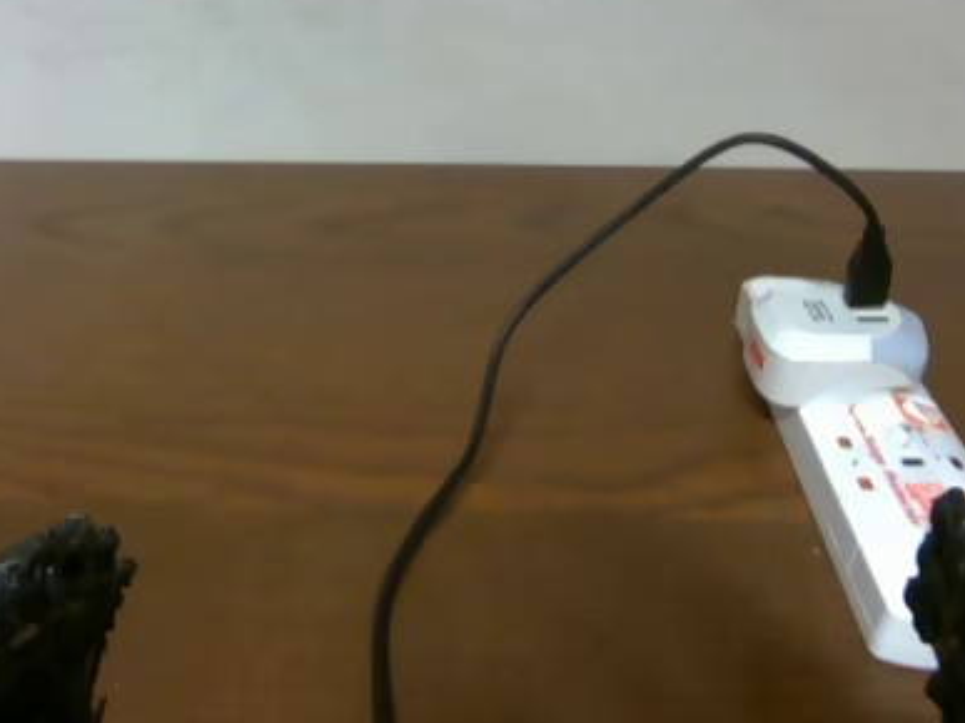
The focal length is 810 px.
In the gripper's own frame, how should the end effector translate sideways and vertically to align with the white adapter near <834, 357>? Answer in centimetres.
It's 12.9 cm to the right and 8.2 cm down in the gripper's frame.
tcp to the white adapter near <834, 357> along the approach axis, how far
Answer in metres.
Roughly 0.203 m.
